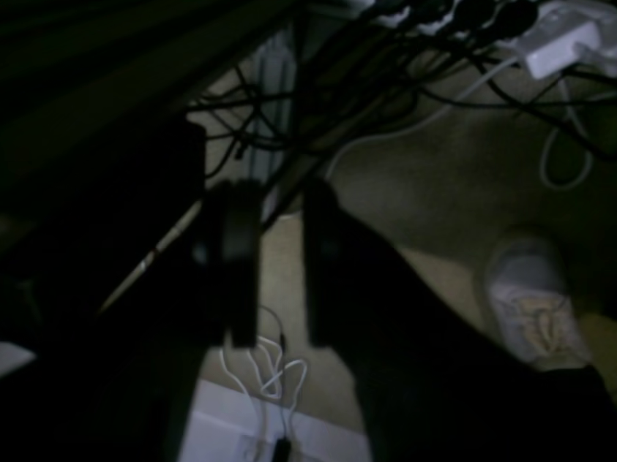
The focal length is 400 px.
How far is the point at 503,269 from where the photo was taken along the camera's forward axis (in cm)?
61.9

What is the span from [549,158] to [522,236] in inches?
4.53

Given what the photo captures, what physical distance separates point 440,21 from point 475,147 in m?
0.202

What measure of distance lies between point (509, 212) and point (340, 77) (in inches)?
12.81

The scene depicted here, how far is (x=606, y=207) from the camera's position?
60.2 centimetres

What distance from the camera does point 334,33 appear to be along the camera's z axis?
49.6 cm

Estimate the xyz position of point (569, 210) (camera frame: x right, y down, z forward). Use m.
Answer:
(0.376, -0.029, 0.613)

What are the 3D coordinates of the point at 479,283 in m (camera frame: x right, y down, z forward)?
(0.287, 0.090, 0.703)

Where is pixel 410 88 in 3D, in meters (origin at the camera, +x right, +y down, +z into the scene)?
(0.133, -0.188, 0.539)

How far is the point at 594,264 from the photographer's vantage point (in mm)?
645

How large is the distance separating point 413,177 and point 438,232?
0.107m

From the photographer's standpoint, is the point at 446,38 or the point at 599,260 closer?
the point at 446,38

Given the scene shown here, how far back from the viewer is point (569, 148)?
568 mm

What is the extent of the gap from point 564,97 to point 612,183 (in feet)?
0.491

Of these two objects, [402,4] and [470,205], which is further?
[470,205]

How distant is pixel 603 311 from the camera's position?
686 millimetres

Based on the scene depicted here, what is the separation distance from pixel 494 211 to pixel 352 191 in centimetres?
21.4

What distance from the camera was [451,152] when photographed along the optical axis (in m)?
0.589

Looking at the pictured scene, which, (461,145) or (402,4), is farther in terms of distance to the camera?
(461,145)

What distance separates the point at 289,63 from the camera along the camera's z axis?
0.505 metres

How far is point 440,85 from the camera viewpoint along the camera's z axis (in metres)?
0.531
